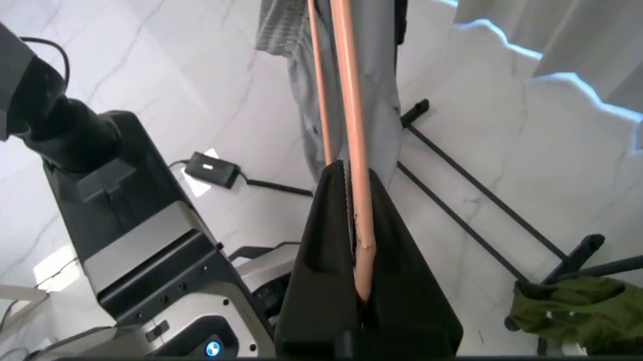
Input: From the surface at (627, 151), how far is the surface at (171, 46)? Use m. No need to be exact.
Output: About 1.98 meters
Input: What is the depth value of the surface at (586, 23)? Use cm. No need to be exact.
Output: About 104 centimeters
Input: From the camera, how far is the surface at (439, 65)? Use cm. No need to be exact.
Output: About 137 centimeters
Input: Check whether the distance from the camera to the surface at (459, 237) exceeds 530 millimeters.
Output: Yes
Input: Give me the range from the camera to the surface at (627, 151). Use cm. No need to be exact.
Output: About 110 centimeters
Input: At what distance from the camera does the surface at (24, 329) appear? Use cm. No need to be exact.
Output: About 117 centimeters
